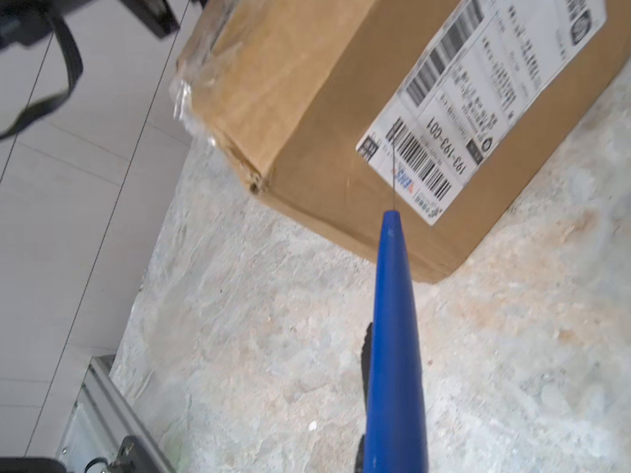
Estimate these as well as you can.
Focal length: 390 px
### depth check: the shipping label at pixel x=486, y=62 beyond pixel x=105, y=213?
No.

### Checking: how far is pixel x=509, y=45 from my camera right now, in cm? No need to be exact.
Approx. 17 cm.

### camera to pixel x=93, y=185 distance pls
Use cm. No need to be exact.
Approx. 66 cm.

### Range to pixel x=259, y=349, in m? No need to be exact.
Approx. 0.39 m.

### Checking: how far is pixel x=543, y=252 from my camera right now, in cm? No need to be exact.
Approx. 22 cm.

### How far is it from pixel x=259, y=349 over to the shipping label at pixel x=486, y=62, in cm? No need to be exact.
Approx. 30 cm.

